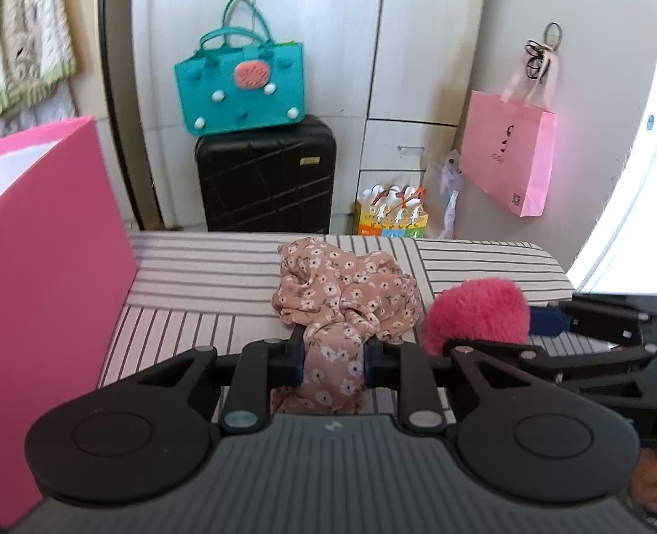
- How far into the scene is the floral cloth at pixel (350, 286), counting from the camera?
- I'd estimate 0.158 meters.
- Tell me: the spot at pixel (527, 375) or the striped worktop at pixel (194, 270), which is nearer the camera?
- The spot at pixel (527, 375) is closer to the camera.
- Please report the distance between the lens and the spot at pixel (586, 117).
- Estimated at 0.440 meters.
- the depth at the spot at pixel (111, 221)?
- Its depth is about 0.153 meters.
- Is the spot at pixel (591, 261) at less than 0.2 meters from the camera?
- no
